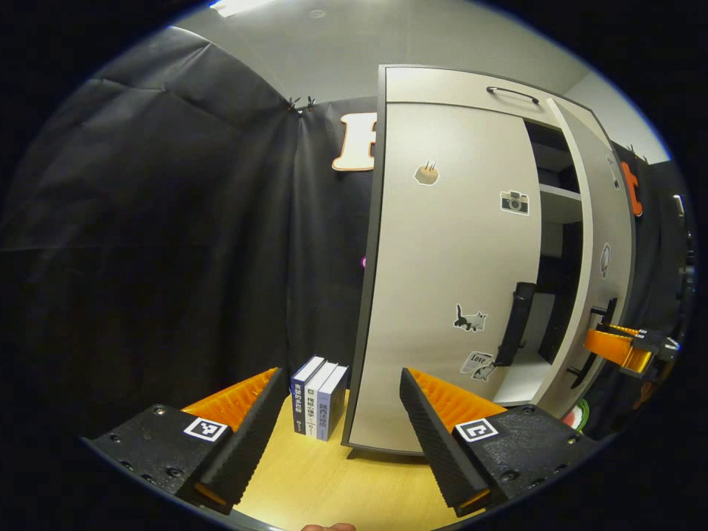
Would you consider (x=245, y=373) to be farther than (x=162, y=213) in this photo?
Yes

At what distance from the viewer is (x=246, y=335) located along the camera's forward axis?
0.655m

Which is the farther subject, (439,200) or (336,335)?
(336,335)

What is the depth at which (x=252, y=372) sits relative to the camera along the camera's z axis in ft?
2.209

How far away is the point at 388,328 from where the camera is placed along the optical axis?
13.37 inches

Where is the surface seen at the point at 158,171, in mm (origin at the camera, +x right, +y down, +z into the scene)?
(-379, -213, 307)

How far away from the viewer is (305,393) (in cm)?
48.4

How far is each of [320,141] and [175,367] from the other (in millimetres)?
976

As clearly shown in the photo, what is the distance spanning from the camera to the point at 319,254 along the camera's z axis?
0.821m

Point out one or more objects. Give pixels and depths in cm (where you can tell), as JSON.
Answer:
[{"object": "wooden table", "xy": [330, 487]}, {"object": "black upright handle", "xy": [515, 321], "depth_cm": 25.4}]

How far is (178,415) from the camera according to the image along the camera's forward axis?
56 millimetres

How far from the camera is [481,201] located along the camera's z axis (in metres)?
0.291

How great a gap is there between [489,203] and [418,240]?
124 mm

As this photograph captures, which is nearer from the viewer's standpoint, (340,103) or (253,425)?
(253,425)

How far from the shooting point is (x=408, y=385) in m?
0.124

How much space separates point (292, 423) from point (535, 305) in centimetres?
82.1

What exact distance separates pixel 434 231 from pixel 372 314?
16.3cm

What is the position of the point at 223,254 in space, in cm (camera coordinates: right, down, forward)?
(-33.5, -3.5, 54.3)
